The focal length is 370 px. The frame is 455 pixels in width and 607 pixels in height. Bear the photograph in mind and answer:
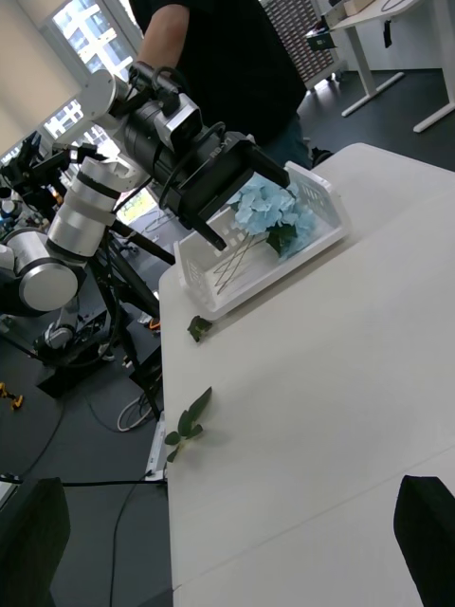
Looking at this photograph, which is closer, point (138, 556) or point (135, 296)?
point (135, 296)

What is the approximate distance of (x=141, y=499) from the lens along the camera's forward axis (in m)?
1.59

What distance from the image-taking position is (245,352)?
0.70 meters

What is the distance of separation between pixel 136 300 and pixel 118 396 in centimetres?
116.6

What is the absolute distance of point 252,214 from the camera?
2.502ft

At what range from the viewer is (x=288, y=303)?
0.73m

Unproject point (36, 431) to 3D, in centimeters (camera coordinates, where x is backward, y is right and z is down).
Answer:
(-246.5, -124.2, 84.2)

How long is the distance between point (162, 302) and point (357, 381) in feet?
2.11

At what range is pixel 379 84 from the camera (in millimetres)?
3047

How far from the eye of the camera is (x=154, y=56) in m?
0.88

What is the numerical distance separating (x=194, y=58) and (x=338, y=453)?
1030 millimetres

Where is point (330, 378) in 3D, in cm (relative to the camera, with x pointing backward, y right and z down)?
(-55.5, 16.0, 11.0)

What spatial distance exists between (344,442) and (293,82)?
1.05m

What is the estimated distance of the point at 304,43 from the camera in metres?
3.47

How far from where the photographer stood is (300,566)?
0.41 metres

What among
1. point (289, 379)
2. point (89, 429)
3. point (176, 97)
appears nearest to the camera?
point (176, 97)

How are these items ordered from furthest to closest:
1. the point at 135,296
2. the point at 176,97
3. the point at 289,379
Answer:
the point at 135,296 → the point at 289,379 → the point at 176,97

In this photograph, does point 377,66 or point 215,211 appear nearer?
point 215,211

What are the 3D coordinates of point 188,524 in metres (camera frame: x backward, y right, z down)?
(-0.519, -0.049, 0.309)

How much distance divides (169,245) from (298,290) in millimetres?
2720

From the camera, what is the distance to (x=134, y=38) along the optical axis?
3653mm

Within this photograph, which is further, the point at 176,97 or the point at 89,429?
the point at 89,429

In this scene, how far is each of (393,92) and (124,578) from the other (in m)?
3.47
